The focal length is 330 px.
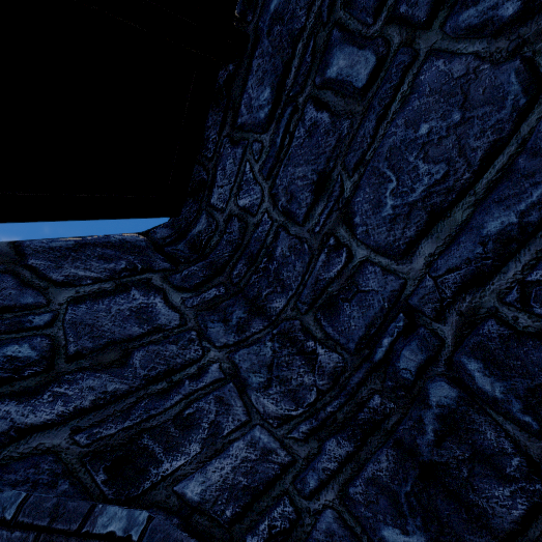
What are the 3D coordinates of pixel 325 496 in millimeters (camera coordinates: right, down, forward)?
(310, 1268, 1864)

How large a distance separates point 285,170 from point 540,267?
1767 mm

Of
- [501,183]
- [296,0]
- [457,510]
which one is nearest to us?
[501,183]

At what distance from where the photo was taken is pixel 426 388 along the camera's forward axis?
2.15m

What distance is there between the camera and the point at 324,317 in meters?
2.59

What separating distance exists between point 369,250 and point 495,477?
1.55m

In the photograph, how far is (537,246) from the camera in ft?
5.48

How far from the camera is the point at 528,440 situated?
1.83 m

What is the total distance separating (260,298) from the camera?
2900 millimetres

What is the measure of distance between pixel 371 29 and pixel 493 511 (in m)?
2.99

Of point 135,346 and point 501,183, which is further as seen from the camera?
point 135,346

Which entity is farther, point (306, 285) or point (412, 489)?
point (306, 285)

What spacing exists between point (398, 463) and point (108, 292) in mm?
2371

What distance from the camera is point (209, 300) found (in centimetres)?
292

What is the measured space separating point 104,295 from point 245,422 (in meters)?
1.40

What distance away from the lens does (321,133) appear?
2.37 meters

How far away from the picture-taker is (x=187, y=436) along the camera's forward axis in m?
1.87

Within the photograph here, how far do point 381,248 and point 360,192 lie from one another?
16.1 inches

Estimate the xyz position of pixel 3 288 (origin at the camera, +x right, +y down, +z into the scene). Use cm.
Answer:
(-178, 12, 225)

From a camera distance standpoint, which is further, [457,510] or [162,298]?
[162,298]

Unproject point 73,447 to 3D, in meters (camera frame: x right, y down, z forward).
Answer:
(-0.95, 0.85, 1.63)

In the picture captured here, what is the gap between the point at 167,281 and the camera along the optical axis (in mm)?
2940

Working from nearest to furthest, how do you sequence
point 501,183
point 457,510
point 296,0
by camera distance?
point 501,183 → point 457,510 → point 296,0
